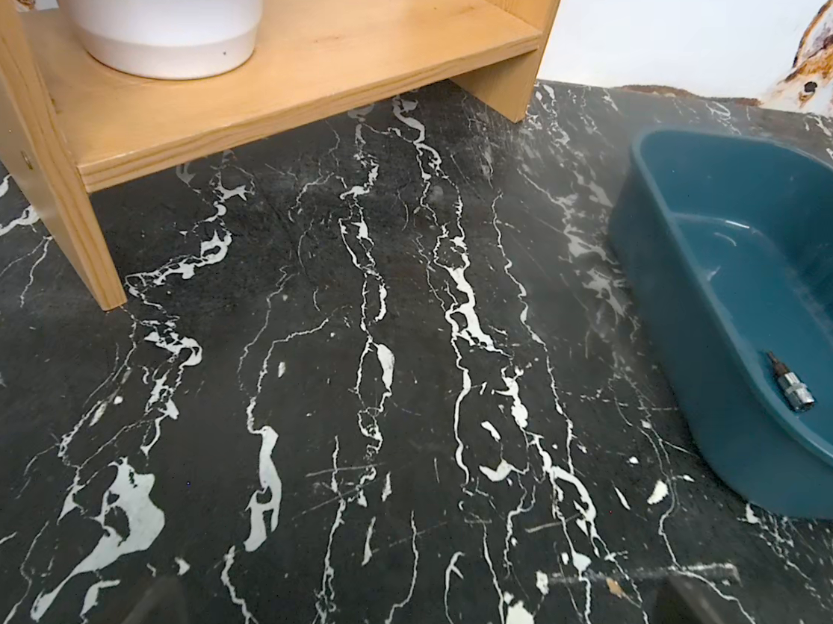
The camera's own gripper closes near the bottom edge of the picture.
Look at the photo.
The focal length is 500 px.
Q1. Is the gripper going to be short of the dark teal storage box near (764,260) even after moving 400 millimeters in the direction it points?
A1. nope

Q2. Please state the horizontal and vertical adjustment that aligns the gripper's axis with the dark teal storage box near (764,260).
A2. 255 millimeters to the right; 44 millimeters down

